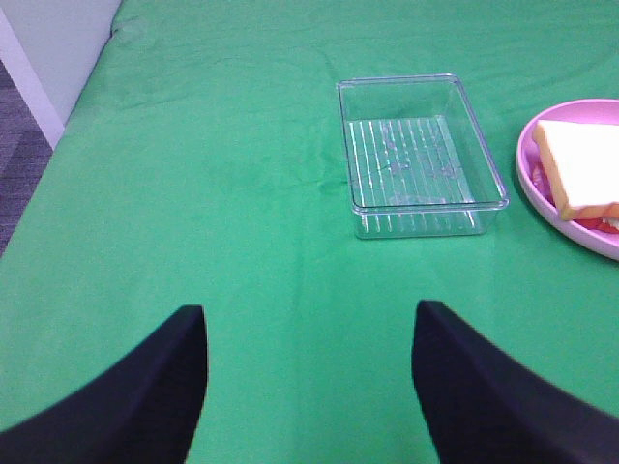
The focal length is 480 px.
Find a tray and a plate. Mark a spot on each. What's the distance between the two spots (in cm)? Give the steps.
Tray: pixel (418, 156), depth ~ 51.0 cm
Plate: pixel (531, 164), depth ~ 48.4 cm
Offset across the image ~ 10.8 cm
Depth offset = 51.0 - 48.4 = 2.6 cm
Total distance = sqrt(offset across the image**2 + depth offset**2) = sqrt(10.8**2 + 2.6**2) = 11.1 cm
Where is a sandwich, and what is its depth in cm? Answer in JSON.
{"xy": [580, 169], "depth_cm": 43.0}
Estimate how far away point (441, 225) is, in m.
0.429
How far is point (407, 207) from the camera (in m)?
0.404
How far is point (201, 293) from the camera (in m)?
0.406
